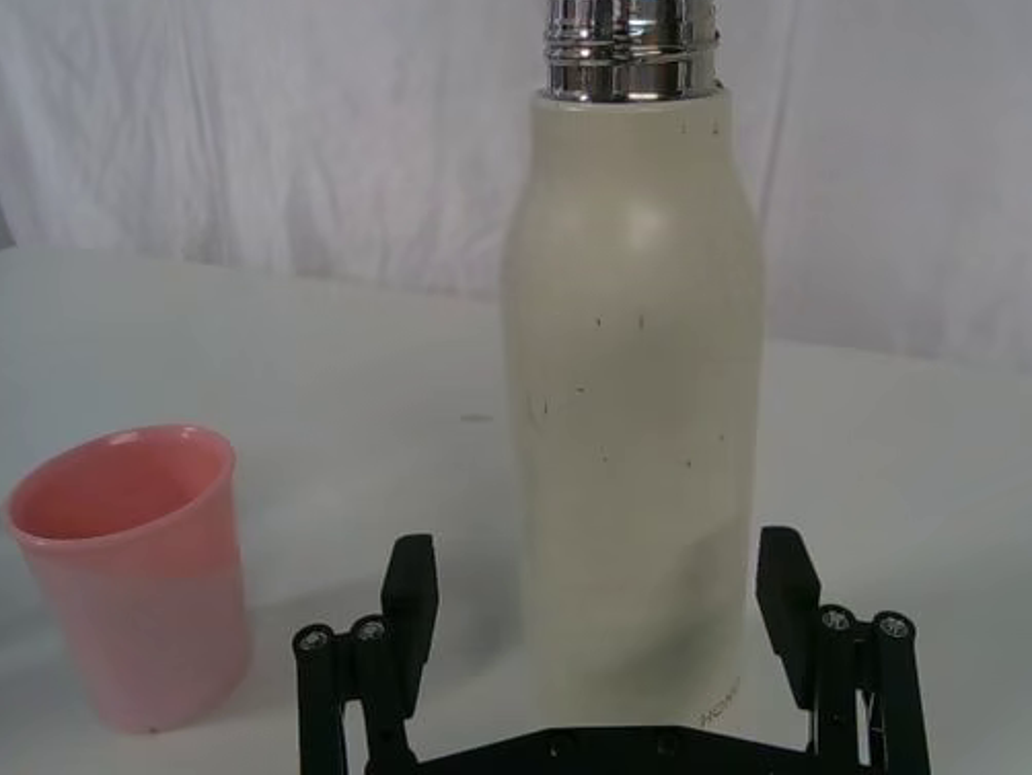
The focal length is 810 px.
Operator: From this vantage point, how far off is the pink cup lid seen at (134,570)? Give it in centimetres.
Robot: 23.9 centimetres
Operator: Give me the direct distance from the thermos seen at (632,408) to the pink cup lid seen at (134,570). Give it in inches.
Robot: 6.7 inches
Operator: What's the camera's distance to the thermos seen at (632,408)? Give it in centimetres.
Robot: 16.9 centimetres
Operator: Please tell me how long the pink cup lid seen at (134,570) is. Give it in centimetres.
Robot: 10.2 centimetres
